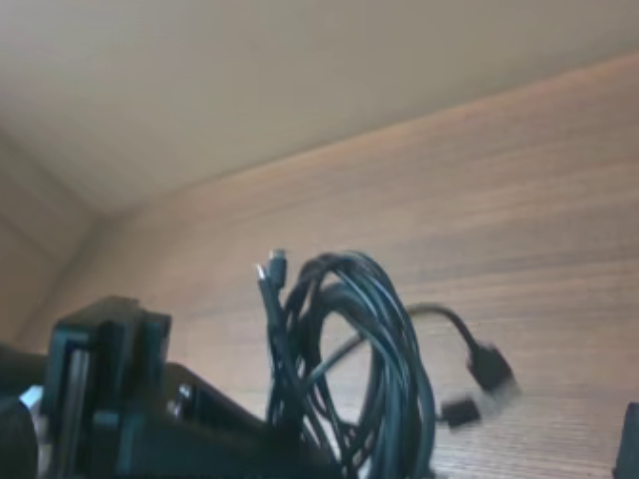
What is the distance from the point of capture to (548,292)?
1.407ft

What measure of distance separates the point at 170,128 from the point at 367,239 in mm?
386

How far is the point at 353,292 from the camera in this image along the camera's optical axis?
0.747ft

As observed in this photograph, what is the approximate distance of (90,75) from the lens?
0.81m

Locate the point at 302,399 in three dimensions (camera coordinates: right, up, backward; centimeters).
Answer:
(-0.6, -5.9, -23.3)

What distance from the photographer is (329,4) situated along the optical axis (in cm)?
61.2

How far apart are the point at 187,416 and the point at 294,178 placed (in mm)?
534

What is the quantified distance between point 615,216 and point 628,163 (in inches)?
2.03

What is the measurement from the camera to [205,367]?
0.62 meters

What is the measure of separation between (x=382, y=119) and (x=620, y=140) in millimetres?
293

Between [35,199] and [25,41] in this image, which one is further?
[35,199]

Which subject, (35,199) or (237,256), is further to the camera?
(35,199)

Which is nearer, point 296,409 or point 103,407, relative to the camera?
point 103,407

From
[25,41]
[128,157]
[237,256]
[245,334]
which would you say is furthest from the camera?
[128,157]

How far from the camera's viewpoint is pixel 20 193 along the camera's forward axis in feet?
3.28

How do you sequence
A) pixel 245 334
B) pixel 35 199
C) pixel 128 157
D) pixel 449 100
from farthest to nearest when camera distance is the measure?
pixel 35 199 > pixel 128 157 > pixel 449 100 > pixel 245 334

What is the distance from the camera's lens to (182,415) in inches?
9.52

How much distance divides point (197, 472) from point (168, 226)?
0.71 m

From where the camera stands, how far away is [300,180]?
0.75 metres

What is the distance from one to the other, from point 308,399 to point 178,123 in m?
0.66

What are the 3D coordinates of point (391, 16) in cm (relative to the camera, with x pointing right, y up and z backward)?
(7.2, 22.1, -59.9)

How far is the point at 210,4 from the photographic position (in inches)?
25.93

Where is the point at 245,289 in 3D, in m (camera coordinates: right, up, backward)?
(-0.079, -0.052, -0.669)
